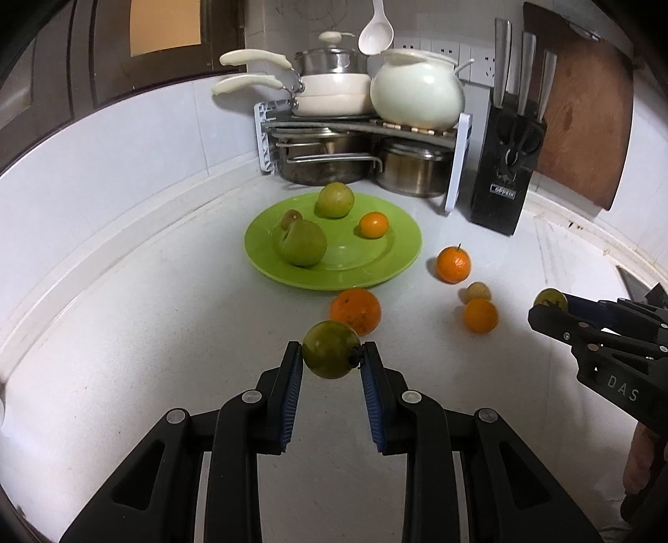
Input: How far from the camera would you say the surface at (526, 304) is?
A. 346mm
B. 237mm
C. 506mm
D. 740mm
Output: B
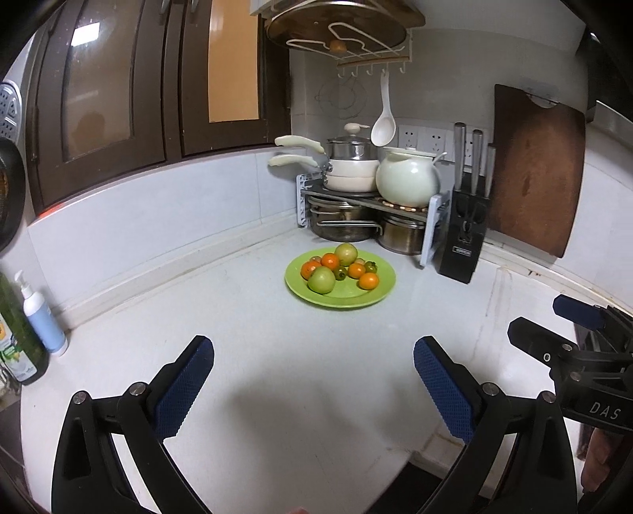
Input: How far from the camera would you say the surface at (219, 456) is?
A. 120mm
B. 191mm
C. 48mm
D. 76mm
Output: B
